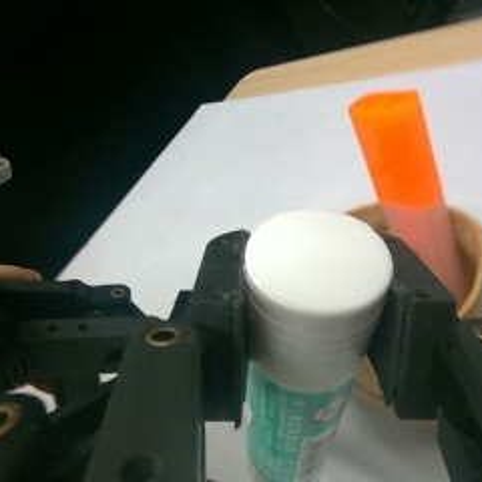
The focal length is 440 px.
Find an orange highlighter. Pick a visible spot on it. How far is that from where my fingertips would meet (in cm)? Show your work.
Where the fingertips would meet: at (296, 265), depth ≈ 11.2 cm
Orange highlighter: at (388, 119), depth ≈ 13.9 cm
Forward = object depth − fingertip depth = 13.9 − 11.2 = 2.7 cm
Right of the fingertips ≈ 3.1 cm
Down from the fingertips ≈ -4.5 cm
Straight-line distance = √(forward² + right² + down²) = √(2.7² + 3.1² + (-4.5)²) = 6.1 cm
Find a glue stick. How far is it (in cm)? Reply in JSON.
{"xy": [318, 256], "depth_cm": 8.2}
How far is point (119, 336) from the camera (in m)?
0.145
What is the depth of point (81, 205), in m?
1.122
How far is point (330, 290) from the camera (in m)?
0.076
